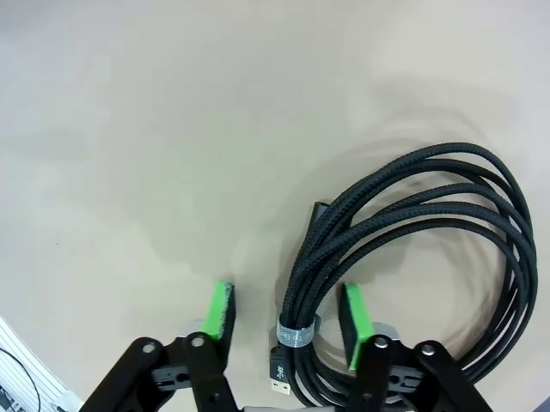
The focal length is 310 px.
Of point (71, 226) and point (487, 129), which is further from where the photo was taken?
point (71, 226)

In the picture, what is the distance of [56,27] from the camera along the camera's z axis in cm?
12.3

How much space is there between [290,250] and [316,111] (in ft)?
0.21

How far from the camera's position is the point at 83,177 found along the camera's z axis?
14.4cm

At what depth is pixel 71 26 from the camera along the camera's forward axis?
4.83 inches

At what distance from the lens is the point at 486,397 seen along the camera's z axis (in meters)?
0.17

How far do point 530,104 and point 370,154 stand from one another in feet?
0.34

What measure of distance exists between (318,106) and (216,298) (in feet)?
0.31

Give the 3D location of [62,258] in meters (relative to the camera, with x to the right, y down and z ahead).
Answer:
(-0.131, 0.028, 0.157)

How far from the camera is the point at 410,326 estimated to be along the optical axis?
0.510 feet

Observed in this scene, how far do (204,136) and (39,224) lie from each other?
0.402ft

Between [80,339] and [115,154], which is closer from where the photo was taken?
[115,154]

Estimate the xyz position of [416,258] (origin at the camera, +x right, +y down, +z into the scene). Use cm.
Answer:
(7.1, 2.3, 14.6)

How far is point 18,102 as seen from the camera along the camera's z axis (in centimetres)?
13.4

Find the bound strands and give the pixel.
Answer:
(302,282)

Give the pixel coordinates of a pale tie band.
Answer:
[298,333]

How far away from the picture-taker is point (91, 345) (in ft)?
0.57

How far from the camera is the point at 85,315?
0.17 meters
